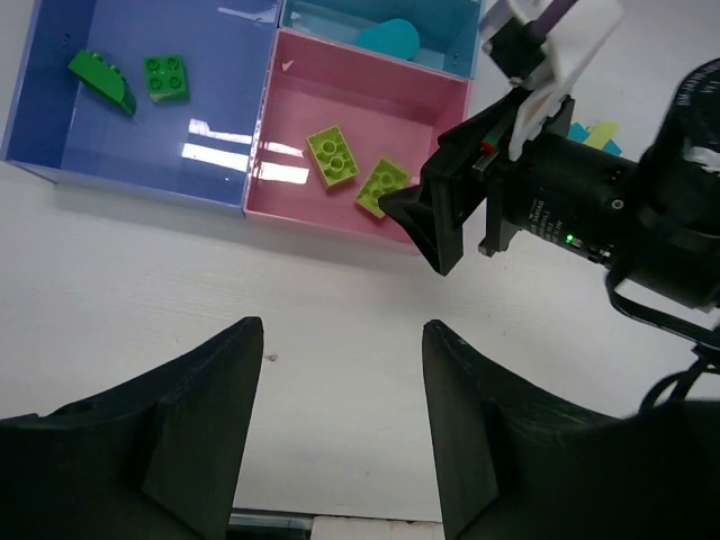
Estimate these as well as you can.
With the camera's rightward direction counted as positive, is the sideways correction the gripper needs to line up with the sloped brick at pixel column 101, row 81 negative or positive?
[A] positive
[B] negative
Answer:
[B]
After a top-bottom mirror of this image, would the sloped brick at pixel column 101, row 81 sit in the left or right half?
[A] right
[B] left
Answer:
[B]
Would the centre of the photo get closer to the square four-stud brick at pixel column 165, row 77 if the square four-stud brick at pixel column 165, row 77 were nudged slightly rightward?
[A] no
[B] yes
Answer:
[B]
